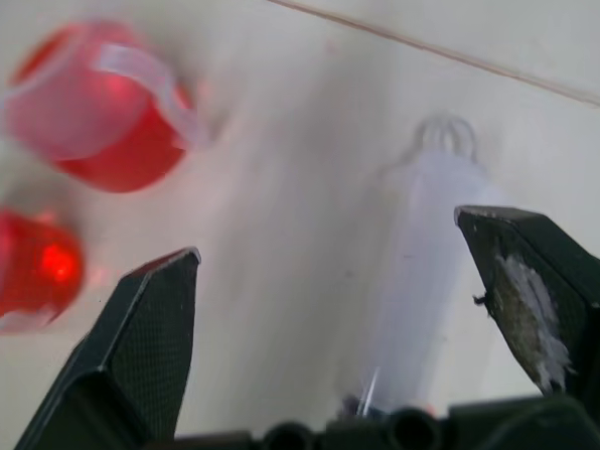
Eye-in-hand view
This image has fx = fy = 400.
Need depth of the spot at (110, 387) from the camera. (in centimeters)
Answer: 5.9 cm.
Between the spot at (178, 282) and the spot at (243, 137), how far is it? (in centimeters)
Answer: 15.1 cm.
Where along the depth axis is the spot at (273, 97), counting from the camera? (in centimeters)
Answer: 23.4 cm.
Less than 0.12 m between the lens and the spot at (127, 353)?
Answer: Yes.
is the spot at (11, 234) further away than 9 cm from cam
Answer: Yes.
